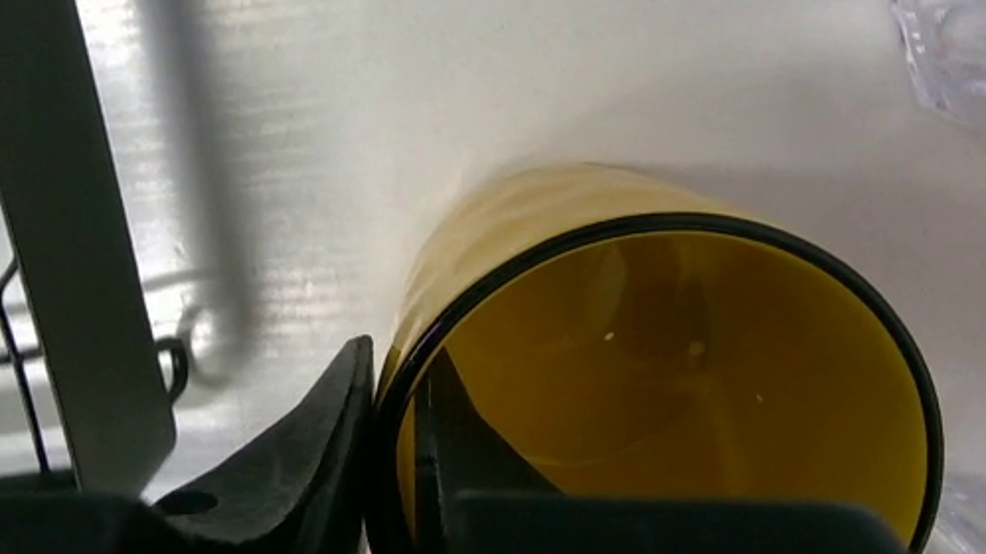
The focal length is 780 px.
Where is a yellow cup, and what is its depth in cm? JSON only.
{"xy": [657, 343], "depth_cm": 19.4}
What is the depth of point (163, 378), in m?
0.19
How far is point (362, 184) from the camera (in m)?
0.20
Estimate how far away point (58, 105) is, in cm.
15.9
